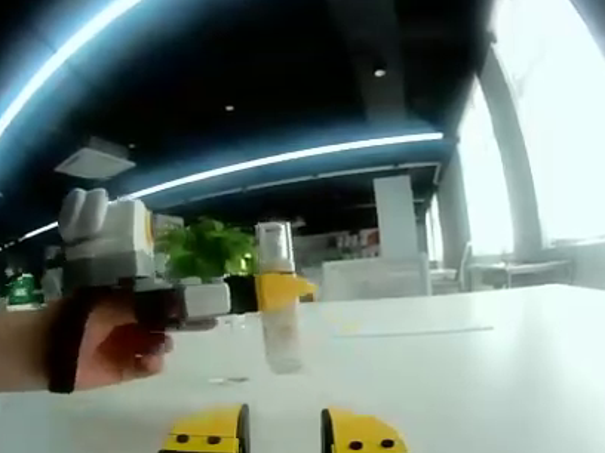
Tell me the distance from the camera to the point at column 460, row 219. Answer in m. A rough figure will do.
About 4.0 metres.
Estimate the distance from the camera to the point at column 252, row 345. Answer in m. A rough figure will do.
About 0.5 metres.
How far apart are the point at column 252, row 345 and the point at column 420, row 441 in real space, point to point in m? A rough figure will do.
About 0.4 metres.
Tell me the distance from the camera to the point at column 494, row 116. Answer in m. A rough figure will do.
About 2.3 metres.
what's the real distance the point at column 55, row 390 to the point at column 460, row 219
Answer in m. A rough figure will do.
About 4.6 metres.
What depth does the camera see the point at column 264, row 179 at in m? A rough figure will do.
About 4.6 metres.
